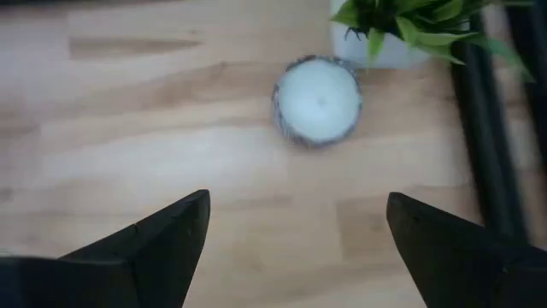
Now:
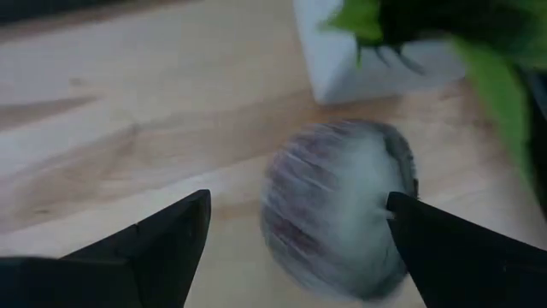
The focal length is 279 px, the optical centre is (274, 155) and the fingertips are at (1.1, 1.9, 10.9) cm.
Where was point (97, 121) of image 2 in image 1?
[202, 56]
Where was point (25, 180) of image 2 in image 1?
[160, 84]
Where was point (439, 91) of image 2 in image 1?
[418, 72]
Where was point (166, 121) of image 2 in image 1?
[243, 63]
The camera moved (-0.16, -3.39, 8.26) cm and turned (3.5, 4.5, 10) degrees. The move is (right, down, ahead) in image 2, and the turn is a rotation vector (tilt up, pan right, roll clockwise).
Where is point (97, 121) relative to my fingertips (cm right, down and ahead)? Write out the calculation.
Match in image 1: (202, 56)
Lens distortion: small
With the camera's turn undone = (202, 56) rotated by (-3.5, -4.5, -10) degrees = (165, 88)
Disparity in x = 165 - 97 = 68 px
Pixels from centre = 165 - 274 = -109 px
Depth = (focal length × move right - pixels from centre × move ahead) / disparity = (279 × (-0.16) - (-109) × 8.26) / 68 = (-44.64 - (-900.34)) / 68 = 855.7 / 68 = 12.6 cm
Right of the camera = (x - centre x) × depth / focal length = (97 - 274) × 12.6 / 279 = -8.0 cm
Down from the camera = (y - centre y) × depth / focal length = (121 - 155) × 12.6 / 279 = -1.5 cm
Offset = (right, down, depth) - fingertips = (-8.0, -1.5, 12.6) - (1.1, 1.9, 10.9) = (-9.1, -3.4, 1.7) cm
Would the fingertips close on that exact spot? no
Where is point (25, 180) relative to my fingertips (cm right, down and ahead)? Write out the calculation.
Match in image 1: (160, 84)
Lens distortion: small
With the camera's turn undone = (160, 84) rotated by (-3.5, -4.5, -10) degrees = (126, 123)
Disparity in x = 126 - 25 = 101 px
Pixels from centre = 126 - 274 = -148 px
Depth = (focal length × move right - pixels from centre × move ahead) / disparity = (279 × (-0.16) - (-148) × 8.26) / 101 = (-44.64 - (-1222.48)) / 101 = 1177.84 / 101 = 11.7 cm
Right of the camera ≈ -10.6 cm
Down from the camera ≈ 1.1 cm
Offset = (right, down, depth) - fingertips = (-10.6, 1.1, 11.7) - (1.1, 1.9, 10.9) = (-11.7, -0.8, 0.8) cm
Would the fingertips close on that exact spot? no
